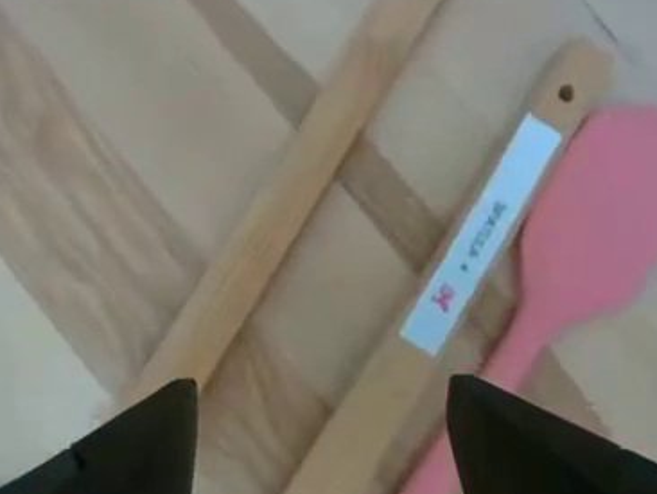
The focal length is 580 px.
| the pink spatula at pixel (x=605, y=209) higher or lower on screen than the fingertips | higher |
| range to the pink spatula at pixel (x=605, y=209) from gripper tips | 4.4 in |
